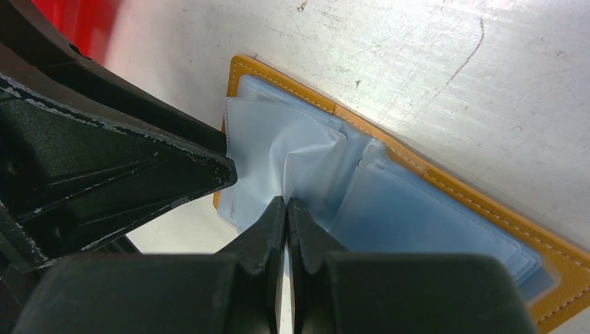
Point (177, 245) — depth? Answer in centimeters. 27 cm
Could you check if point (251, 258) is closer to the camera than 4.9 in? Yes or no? yes
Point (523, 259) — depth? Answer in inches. 4 in
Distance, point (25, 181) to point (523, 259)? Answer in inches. 7 in
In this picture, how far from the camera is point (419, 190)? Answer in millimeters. 107 mm
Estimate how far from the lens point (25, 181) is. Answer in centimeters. 10 cm
